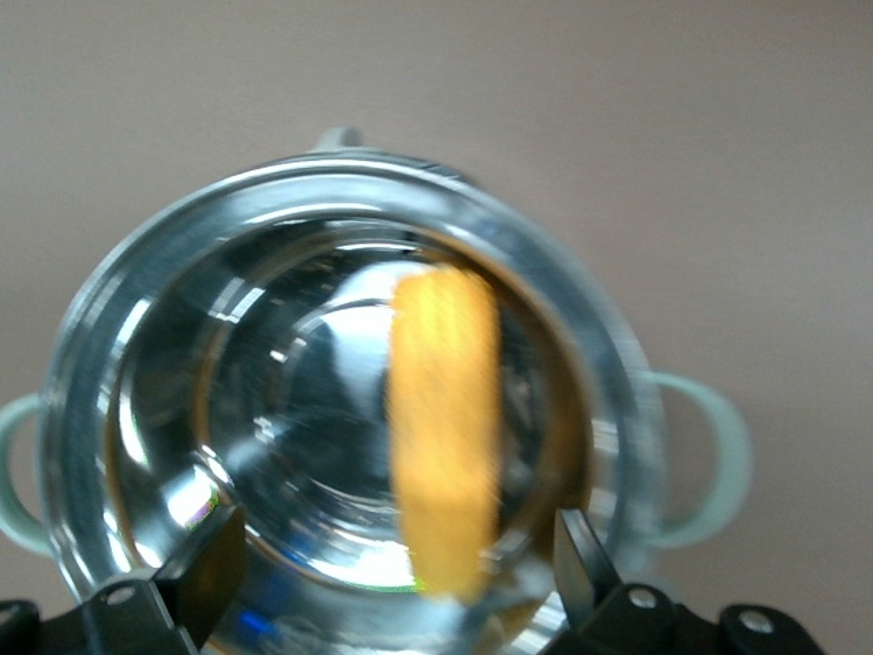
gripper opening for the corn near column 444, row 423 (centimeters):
5
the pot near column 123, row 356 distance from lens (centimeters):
21
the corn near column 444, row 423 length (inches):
6
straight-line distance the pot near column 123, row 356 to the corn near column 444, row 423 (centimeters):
13
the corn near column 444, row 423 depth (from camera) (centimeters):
21
